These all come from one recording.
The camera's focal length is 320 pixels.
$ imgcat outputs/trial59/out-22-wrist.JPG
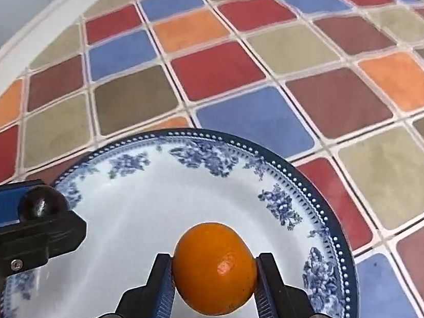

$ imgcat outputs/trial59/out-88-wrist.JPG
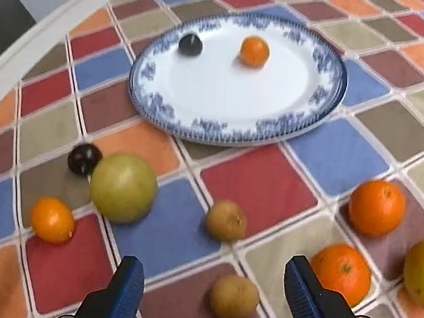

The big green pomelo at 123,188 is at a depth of 20 centimetres.
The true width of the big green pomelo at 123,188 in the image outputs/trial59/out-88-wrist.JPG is 5 centimetres.
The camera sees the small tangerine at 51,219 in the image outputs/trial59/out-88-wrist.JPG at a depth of 20 centimetres.
